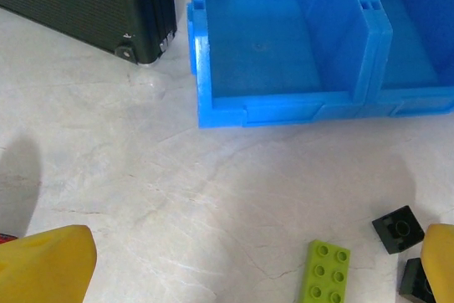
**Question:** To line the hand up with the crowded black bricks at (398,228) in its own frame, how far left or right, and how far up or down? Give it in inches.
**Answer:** The gripper should go 4.9 in right and 5.5 in down.

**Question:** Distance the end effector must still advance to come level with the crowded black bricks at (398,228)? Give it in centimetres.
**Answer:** Something like 14.7 cm.

